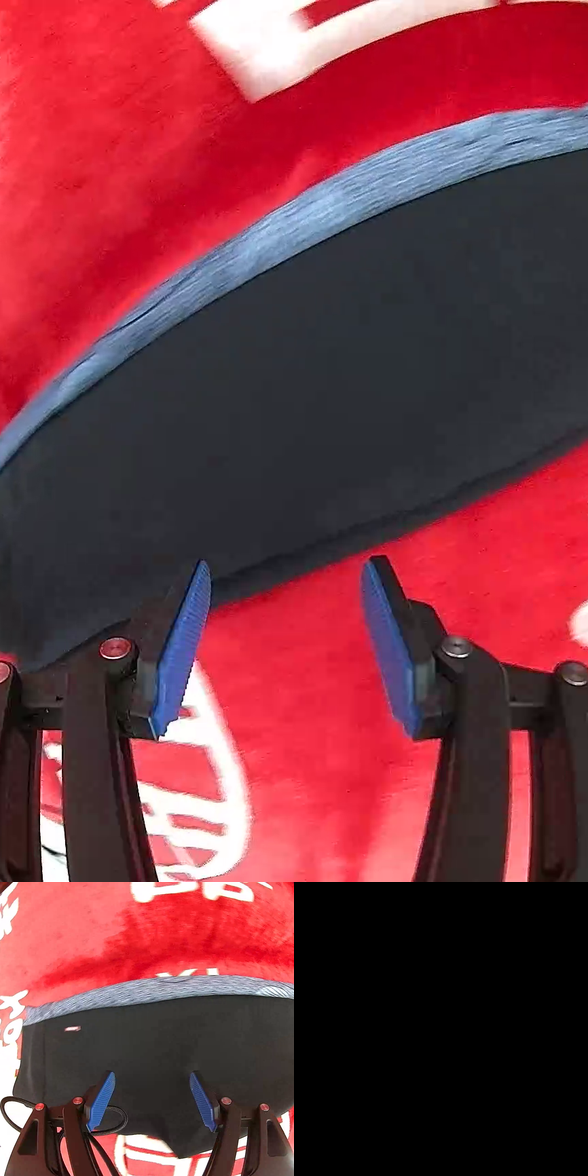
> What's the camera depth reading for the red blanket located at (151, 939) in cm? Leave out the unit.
17.2
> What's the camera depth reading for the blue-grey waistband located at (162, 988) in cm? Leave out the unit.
18.3
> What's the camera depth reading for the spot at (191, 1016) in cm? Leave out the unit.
16.0
